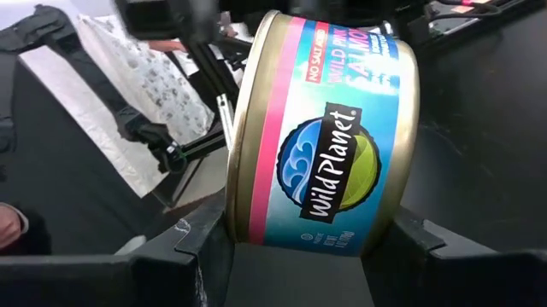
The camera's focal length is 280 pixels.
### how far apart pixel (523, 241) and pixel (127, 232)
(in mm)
2543 mm

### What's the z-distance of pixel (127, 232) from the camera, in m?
2.262 m

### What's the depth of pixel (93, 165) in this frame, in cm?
216.1 cm

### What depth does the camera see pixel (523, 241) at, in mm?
189 mm

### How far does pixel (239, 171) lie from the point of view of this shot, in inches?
3.0 in

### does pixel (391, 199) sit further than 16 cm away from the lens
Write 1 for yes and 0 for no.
0

